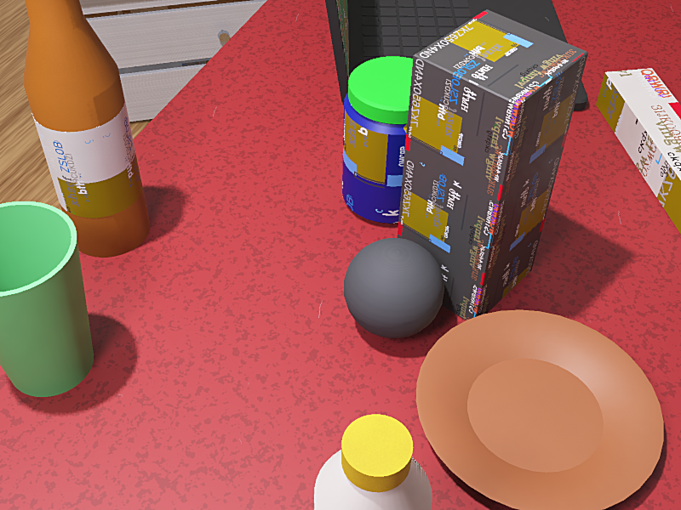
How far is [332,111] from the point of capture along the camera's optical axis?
0.743m

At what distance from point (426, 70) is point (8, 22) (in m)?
2.259

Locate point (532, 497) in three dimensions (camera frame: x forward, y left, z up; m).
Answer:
(0.464, -0.108, -0.137)

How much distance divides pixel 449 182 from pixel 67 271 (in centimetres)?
23.1

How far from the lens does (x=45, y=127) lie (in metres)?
0.530

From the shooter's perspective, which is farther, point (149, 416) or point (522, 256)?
point (522, 256)

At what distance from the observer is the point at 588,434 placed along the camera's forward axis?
50.4cm

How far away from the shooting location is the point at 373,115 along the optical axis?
0.569 m

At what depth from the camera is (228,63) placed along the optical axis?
796 mm

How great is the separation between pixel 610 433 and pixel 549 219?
19.8 centimetres

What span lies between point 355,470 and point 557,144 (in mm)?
268

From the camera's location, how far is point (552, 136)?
0.500m

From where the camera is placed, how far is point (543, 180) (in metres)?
0.527

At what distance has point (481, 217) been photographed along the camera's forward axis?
50.4 cm

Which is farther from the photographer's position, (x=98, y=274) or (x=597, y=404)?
(x=98, y=274)

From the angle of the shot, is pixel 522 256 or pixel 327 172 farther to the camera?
pixel 327 172

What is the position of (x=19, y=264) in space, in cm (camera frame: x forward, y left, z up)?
(51.5, 20.1, -0.6)

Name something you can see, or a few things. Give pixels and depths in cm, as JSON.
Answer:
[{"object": "plate", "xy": [540, 411], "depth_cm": 51.5}, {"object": "cup", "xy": [44, 307], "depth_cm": 46.0}]
